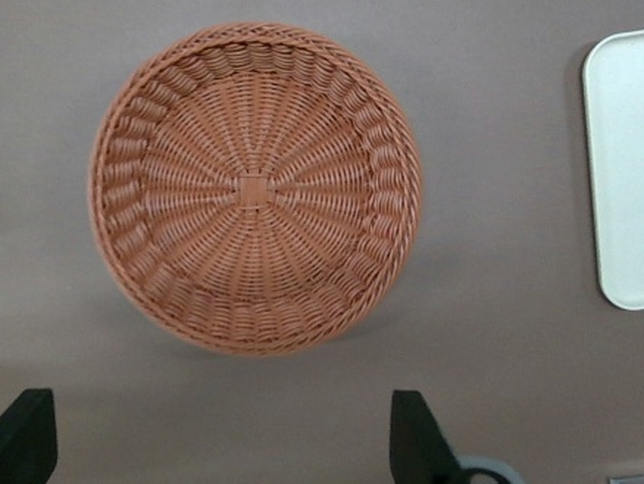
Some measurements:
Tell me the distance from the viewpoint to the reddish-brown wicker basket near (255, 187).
~53.5 centimeters
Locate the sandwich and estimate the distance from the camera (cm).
No sandwich in view, so I can't say.
